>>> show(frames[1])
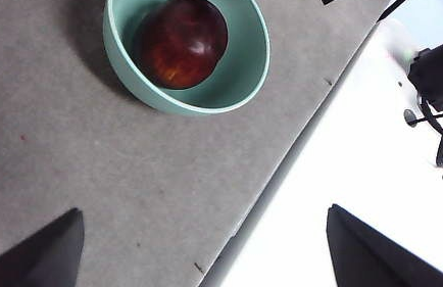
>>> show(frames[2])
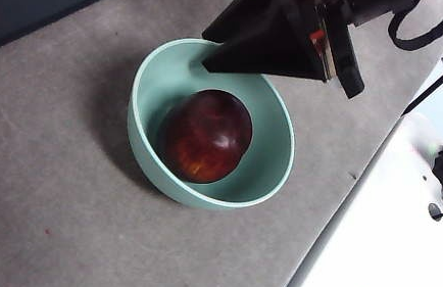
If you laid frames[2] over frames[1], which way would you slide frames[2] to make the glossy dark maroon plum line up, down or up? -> up
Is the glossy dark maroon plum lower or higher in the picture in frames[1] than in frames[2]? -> higher
